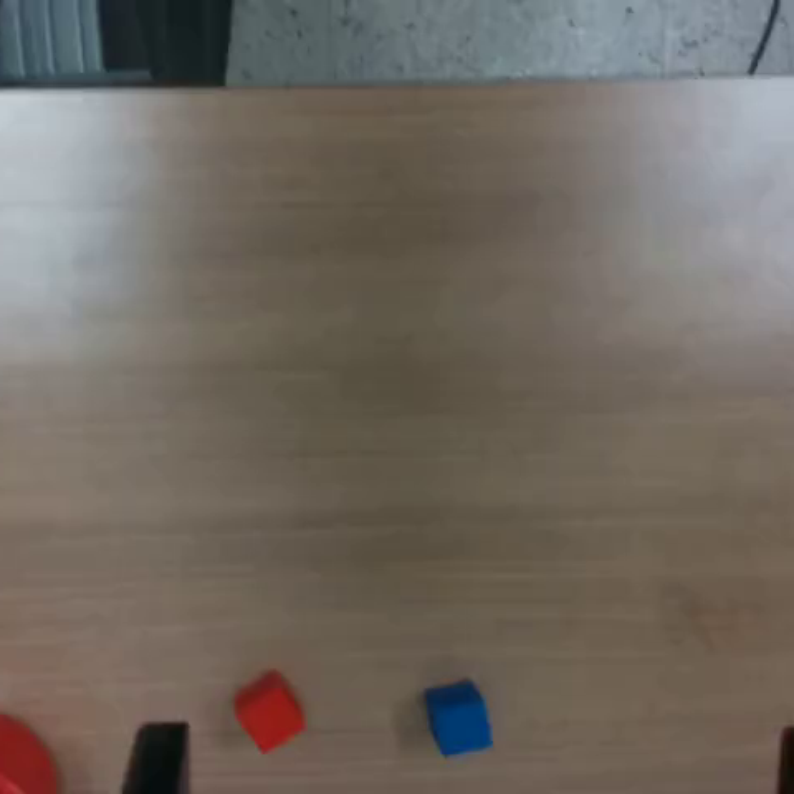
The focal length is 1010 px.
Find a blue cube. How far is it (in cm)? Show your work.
Location: (457, 710)
Edges: (431, 723), (486, 712)
Size in pixels = sqrt((486 - 431)**2 + (723 - 712)**2) = 56 px
Physical size ~ 2.8 cm
Depth = focal length * physical size / size in pixels = 1010 * 2.8 / 56 = 50.5 cm
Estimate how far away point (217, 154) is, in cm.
49.4
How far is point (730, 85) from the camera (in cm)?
50.6
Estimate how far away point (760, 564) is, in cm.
53.1
